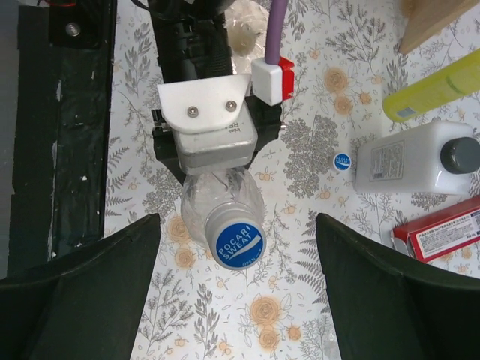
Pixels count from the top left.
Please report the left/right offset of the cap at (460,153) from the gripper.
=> Right 21.1 centimetres
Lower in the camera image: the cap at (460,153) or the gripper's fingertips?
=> The gripper's fingertips
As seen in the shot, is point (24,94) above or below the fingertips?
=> Above
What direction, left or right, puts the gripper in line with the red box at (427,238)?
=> Right
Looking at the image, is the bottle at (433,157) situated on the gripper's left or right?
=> Right
